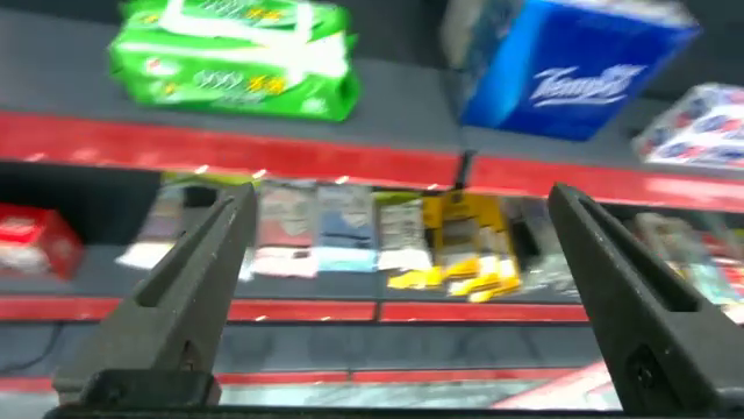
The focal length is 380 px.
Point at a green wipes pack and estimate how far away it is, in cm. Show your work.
Position in the image: (228, 56)
Endpoints: (112, 43), (349, 63)
Size in pixels = √((349 − 112)² + (63 − 43)²) = 238 px
Actual size ≈ 18.4 cm
Distance from the camera = focal length × actual size ÷ size in pixels = 380 × 18.4 ÷ 238 = 29.4 cm
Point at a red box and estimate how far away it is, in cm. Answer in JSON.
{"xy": [40, 242], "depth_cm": 56.1}
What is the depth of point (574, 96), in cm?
37.7
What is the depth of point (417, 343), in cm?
114.4
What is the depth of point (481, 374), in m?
1.128
